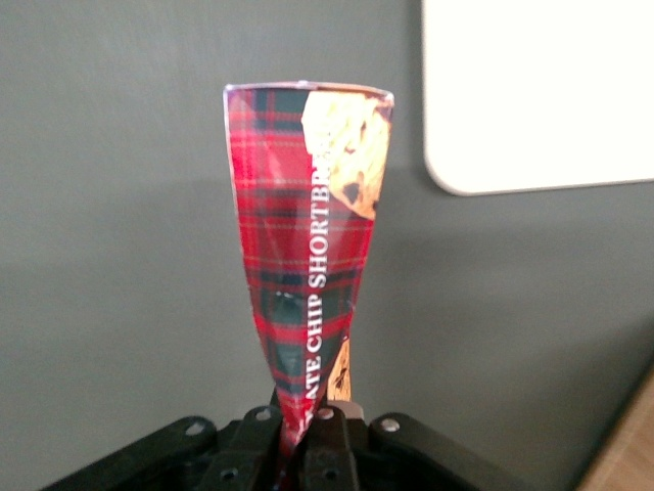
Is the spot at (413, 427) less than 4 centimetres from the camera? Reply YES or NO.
NO
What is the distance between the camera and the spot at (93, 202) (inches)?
11.5 inches
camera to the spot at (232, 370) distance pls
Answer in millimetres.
332 millimetres
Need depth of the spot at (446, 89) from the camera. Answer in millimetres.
283 millimetres
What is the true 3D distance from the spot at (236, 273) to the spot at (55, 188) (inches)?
5.7 inches
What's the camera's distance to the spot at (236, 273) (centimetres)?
31.1 centimetres
